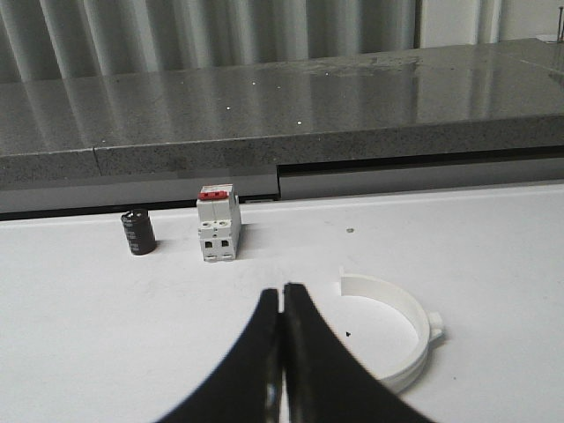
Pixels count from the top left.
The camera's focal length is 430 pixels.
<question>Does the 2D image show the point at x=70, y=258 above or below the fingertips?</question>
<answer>above</answer>
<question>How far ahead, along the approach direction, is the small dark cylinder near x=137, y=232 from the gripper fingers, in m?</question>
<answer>0.344 m</answer>
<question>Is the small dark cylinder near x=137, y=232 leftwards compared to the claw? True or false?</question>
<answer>true</answer>
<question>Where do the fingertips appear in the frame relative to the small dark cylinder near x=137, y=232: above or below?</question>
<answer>below</answer>
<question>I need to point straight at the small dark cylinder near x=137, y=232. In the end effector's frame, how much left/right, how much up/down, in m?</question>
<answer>left: 0.163 m, then down: 0.132 m</answer>
